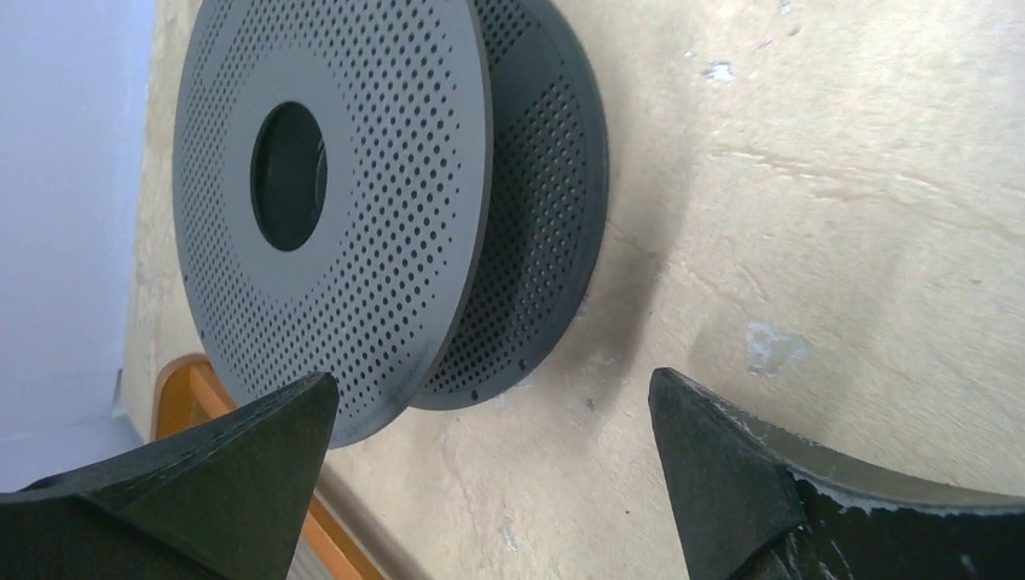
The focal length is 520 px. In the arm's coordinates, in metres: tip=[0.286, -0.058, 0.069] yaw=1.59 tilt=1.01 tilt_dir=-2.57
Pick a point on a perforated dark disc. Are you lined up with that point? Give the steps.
Perforated dark disc: pixel (333, 132)
Where the gripper would land, going straight down: (592, 360)
Error right in the picture: about -0.056 m
Error up in the picture: about 0.077 m
Picture right, in the arm's axes = (cos(yaw), sin(yaw)) = (cos(1.59), sin(1.59)) = (-0.019, 1.000)
Picture up, in the arm's axes = (-sin(yaw), cos(yaw)) = (-1.000, -0.019)
Move = error right * picture right + error up * picture up = -0.056 * (-0.019, 1.000) + 0.077 * (-1.000, -0.019) = (-0.076, -0.057) m
Target = tip + move = (0.286, -0.058) + (-0.076, -0.057) = (0.210, -0.115) m
Length of the move = sqrt((-0.076)^2 + (-0.057)^2) = 0.095 m
Lined up (within 0.02 m)? 0.095 >= 0.02, so no
